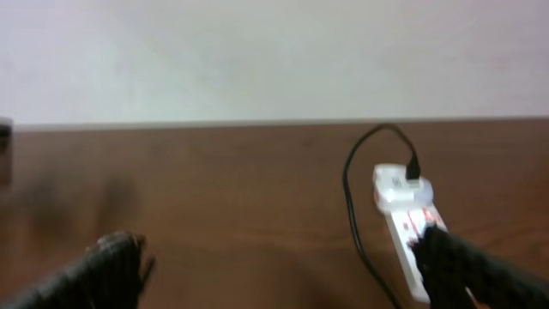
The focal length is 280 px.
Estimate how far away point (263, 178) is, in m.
0.48
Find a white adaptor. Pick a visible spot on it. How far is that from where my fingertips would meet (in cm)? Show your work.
Where the fingertips would meet: at (271, 255), depth ≈ 9.5 cm
White adaptor: at (403, 196), depth ≈ 35.3 cm
Forward = object depth − fingertip depth = 35.3 − 9.5 = 25.8 cm
Right of the fingertips ≈ 16.8 cm
Down from the fingertips ≈ 2.1 cm
Straight-line distance = √(forward² + right² + down²) = √(25.8² + 16.8² + 2.1²) = 30.9 cm
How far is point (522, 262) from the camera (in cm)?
32.3
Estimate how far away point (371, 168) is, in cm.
48.5
